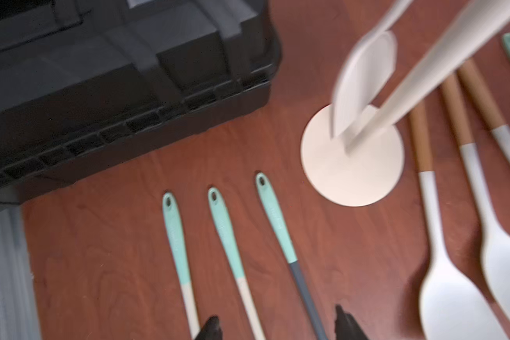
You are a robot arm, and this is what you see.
To face the black toolbox @ column 59, row 79 head-on, the hand should translate 16.7 cm to the left and 5.8 cm up.
The forward offset of the black toolbox @ column 59, row 79 from the gripper's fingertips along the approach axis is 14.4 cm.
To line the gripper up with the teal handle @ column 270, row 203, it needs to move 1.5 cm to the left.
